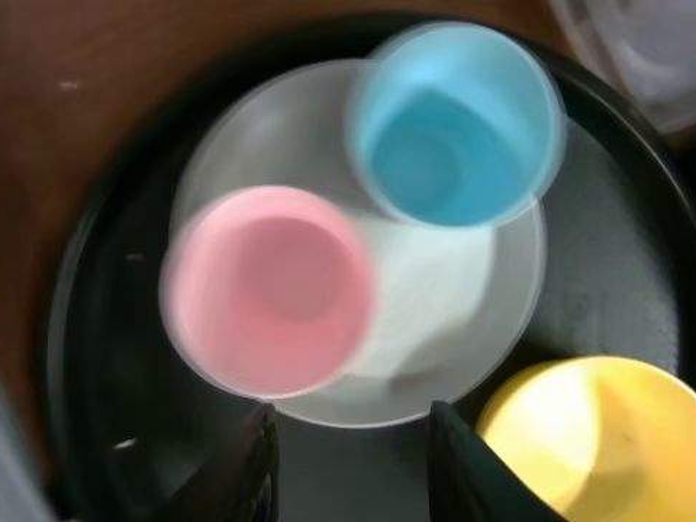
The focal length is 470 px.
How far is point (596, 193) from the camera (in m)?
0.261
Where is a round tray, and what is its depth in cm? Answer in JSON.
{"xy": [634, 299], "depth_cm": 26.2}
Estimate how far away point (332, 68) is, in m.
0.243
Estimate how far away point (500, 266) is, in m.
0.257
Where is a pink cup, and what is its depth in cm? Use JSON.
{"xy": [266, 273], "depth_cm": 25.2}
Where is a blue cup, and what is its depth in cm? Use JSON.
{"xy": [457, 113], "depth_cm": 22.3}
